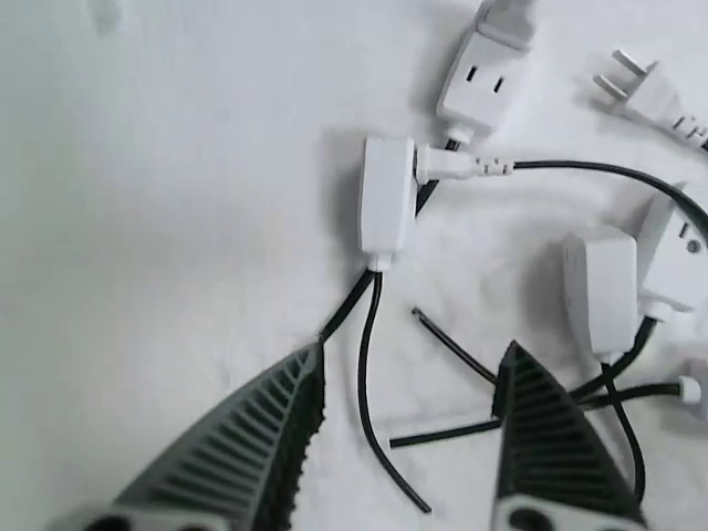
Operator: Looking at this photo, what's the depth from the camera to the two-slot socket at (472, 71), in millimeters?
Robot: 201 mm
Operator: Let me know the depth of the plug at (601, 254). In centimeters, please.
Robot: 19 cm
